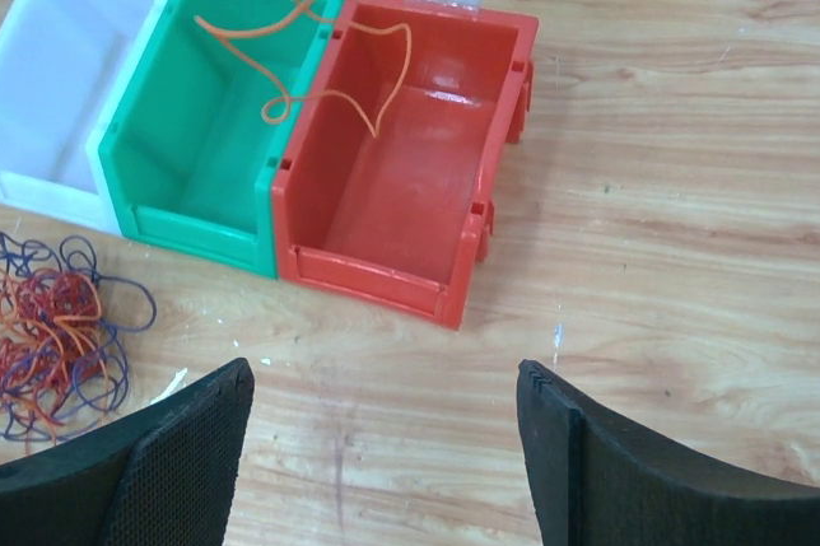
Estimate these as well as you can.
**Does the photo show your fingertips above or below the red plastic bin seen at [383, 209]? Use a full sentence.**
In the photo, the fingertips are below the red plastic bin seen at [383, 209].

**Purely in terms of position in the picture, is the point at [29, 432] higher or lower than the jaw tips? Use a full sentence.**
In the picture, the point at [29, 432] appears lower than the jaw tips.

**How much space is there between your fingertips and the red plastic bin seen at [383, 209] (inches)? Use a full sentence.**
Distance from the claw tips to the red plastic bin is estimated at 9.7 inches.

